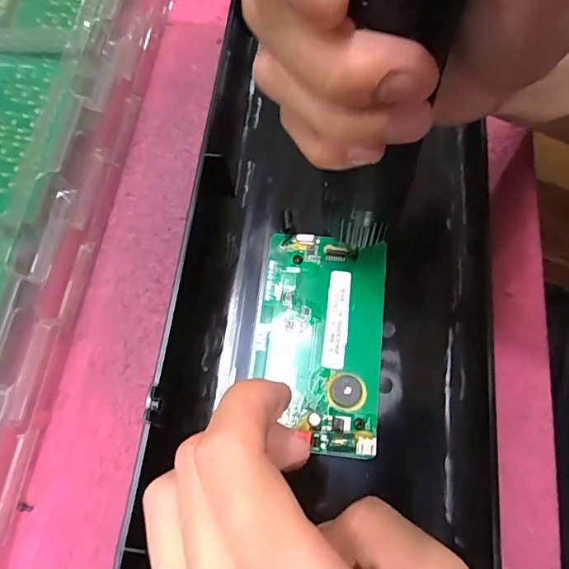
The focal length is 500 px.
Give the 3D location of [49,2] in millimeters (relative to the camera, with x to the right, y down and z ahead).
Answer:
(-148, -178, 314)

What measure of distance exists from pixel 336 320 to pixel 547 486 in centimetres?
11.6

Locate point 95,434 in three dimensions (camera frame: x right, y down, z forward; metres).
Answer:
(-0.091, 0.073, 0.239)

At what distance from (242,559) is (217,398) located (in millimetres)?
123

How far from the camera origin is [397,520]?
5.80 inches

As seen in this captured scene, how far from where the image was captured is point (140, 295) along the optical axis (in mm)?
264

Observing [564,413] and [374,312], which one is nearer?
[374,312]

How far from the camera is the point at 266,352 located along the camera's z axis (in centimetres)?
24.0

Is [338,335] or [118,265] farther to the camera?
[118,265]

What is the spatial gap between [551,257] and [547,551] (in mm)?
583

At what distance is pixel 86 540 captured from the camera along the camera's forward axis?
0.223 meters

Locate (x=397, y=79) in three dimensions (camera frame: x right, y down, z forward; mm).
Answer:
(27, -49, 118)

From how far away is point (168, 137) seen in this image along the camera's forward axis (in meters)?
0.301

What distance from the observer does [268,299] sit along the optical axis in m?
0.250

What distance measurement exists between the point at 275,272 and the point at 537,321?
13.3cm

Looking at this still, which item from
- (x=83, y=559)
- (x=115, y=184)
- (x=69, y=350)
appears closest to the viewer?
(x=83, y=559)

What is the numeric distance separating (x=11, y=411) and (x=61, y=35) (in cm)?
22.2

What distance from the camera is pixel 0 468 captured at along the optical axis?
0.753 feet

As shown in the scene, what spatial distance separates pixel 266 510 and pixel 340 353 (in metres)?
0.123

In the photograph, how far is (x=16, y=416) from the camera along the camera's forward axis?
229 mm

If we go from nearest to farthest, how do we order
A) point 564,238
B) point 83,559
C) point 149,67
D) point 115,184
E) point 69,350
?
point 83,559 < point 69,350 < point 115,184 < point 149,67 < point 564,238

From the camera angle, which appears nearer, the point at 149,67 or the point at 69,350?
the point at 69,350

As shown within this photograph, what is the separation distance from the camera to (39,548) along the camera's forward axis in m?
0.224
